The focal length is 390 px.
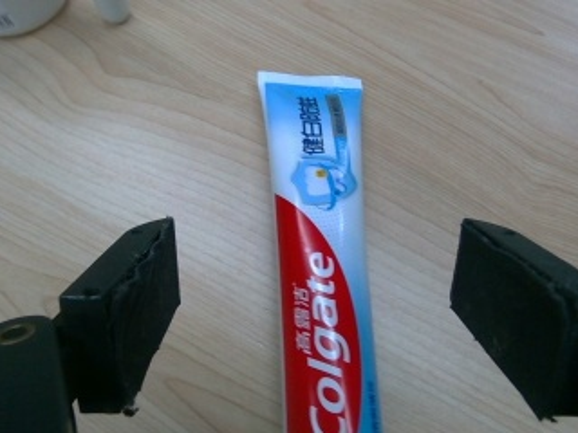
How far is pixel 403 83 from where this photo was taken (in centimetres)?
22.9

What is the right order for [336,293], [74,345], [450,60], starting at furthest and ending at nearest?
[450,60]
[336,293]
[74,345]

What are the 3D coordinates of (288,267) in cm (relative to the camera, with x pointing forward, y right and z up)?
(16.7, 0.0, -2.2)

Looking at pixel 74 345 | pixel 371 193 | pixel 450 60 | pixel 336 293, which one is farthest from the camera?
pixel 450 60

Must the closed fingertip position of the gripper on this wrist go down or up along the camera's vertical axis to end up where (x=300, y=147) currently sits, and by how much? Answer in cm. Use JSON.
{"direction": "up", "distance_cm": 4.0}

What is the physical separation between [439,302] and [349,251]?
2.23 inches

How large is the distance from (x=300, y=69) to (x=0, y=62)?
170mm

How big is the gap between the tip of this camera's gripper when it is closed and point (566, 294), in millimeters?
61

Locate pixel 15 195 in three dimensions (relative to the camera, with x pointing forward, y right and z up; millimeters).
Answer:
(191, -136, 10)

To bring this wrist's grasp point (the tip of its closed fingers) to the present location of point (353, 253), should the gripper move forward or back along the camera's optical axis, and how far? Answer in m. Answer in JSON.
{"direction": "forward", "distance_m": 0.057}

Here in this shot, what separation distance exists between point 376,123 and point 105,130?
0.483 ft

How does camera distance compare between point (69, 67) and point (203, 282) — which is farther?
point (69, 67)

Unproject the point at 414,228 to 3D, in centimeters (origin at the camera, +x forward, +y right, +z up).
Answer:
(20.1, 6.4, -0.6)

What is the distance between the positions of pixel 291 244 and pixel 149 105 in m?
0.12

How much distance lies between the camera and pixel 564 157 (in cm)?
22.0

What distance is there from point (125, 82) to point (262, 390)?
0.584ft

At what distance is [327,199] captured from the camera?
0.17 metres

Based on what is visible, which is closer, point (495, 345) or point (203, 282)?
point (495, 345)

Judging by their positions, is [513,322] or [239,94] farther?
[239,94]

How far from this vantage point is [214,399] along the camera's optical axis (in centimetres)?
16.8

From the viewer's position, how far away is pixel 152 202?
7.68 inches

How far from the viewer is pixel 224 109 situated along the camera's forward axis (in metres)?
0.22

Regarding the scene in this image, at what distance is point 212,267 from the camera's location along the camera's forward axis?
0.613 feet

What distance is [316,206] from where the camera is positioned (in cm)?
17.3

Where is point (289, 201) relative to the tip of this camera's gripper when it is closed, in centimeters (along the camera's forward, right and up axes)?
(6.2, -0.6, 1.3)

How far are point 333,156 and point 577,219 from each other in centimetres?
13.6

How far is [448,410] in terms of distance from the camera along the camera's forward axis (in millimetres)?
174
